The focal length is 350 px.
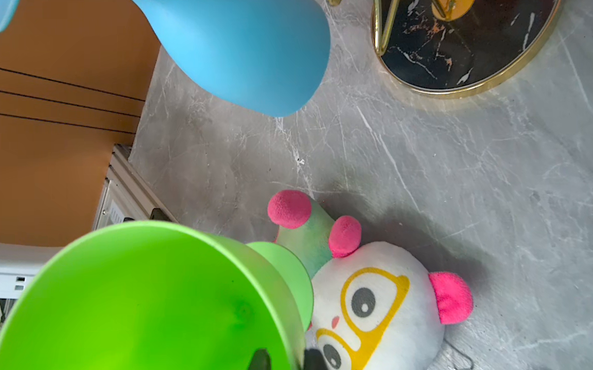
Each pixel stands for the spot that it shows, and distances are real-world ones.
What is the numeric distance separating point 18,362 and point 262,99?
17.1 centimetres

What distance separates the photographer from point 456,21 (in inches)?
11.67

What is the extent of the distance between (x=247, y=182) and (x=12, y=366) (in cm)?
38.8

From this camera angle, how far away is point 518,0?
0.27m

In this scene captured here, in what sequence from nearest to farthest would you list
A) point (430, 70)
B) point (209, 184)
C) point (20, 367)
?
1. point (20, 367)
2. point (430, 70)
3. point (209, 184)

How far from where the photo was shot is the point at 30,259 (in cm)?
41.6

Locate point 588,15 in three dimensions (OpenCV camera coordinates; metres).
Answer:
(0.218, -0.119, 0.259)

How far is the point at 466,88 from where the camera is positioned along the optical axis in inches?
11.48

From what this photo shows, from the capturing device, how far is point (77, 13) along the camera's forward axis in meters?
0.57

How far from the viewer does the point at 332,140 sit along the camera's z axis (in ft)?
1.30

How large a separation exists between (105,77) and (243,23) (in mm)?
590

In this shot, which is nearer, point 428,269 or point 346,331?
point 346,331

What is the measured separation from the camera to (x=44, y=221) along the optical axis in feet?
2.31

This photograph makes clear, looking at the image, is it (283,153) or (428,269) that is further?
(283,153)

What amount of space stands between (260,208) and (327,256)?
16.0cm

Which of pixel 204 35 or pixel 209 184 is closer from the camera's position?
pixel 204 35

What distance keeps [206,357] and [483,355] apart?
25.7 centimetres

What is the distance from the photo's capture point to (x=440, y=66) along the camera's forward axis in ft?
1.00

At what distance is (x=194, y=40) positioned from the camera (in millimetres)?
179

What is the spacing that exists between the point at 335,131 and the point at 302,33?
0.19 m

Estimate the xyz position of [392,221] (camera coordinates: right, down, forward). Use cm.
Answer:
(9.5, 3.3, 35.0)

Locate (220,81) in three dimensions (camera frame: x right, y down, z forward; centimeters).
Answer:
(-4.5, -5.8, 20.1)

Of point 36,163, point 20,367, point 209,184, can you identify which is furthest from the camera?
point 36,163
